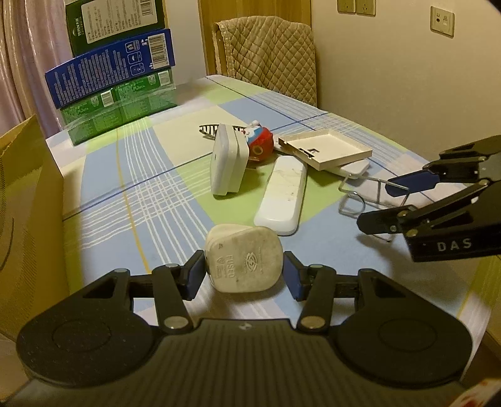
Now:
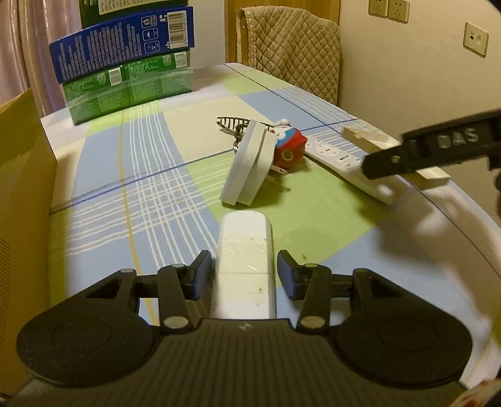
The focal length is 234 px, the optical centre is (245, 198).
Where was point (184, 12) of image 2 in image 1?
[162, 34]
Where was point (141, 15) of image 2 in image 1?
[125, 41]
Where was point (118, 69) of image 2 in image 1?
[109, 92]
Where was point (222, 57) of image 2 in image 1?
[203, 71]
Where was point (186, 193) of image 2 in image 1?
[177, 190]
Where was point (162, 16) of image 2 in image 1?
[143, 40]
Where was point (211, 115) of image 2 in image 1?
[195, 124]
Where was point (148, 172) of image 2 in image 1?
[144, 177]
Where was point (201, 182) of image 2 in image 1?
[188, 180]
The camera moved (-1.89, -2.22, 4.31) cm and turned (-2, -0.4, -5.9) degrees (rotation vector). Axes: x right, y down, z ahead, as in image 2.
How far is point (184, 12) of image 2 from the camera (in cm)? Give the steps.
Same point in image 1: (162, 34)
Lens distortion: too large to triangulate
Depth ≈ 32.0 cm
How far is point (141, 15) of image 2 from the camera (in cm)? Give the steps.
Same point in image 1: (125, 41)
Lens distortion: too large to triangulate
Depth ≈ 29.0 cm
